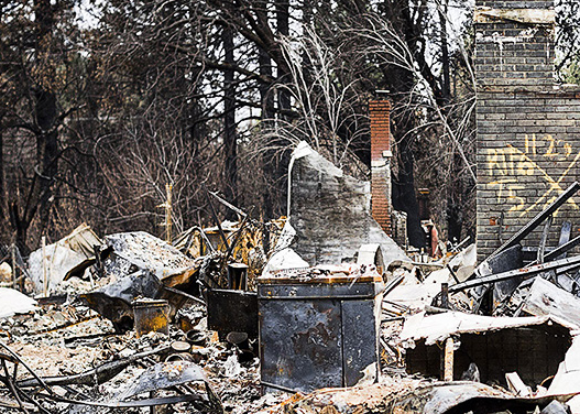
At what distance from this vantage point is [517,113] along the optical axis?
996cm

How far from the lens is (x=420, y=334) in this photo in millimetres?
6467

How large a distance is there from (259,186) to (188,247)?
14.0 m

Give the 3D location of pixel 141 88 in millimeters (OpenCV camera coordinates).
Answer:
(-3929, -3160, 24417)

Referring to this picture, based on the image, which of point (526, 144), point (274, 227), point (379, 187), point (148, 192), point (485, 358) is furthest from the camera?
point (148, 192)

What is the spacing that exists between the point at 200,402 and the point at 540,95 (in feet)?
18.1

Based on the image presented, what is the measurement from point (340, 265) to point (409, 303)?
2.23 m

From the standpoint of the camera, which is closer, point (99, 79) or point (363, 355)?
point (363, 355)

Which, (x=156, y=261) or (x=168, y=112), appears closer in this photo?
(x=156, y=261)

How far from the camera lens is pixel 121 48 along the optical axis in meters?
22.7

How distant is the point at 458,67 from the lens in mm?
23236

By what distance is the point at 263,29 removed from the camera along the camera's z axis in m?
23.1

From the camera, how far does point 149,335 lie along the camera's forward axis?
32.9 feet

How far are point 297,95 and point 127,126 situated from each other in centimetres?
674

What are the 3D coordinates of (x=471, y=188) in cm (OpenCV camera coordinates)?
(480, -48, 2334)

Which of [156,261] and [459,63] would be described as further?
[459,63]

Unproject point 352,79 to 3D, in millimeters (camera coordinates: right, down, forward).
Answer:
(1523, -3076, 21586)

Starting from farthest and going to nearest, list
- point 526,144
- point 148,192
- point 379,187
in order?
point 148,192
point 379,187
point 526,144

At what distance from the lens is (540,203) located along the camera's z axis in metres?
9.89

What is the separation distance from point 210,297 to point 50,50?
57.4 feet

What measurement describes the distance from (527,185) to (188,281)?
4056 mm

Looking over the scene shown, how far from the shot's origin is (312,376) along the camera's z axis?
6.71 metres

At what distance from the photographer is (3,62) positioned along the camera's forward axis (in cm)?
2534
